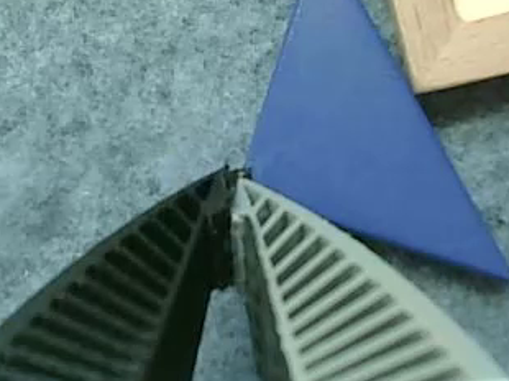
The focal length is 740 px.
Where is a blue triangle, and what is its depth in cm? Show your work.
Location: (345, 140)
Endpoints: (272, 188), (419, 107)
Size in pixels = sqrt((419 - 272)^2 + (188 - 107)^2) = 168 px
Real size: about 2.8 cm
Depth = focal length * real size / size in pixels = 740 * 2.8 / 168 = 12.3 cm
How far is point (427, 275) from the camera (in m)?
0.129
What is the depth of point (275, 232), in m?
0.111
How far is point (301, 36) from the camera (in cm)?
12.8
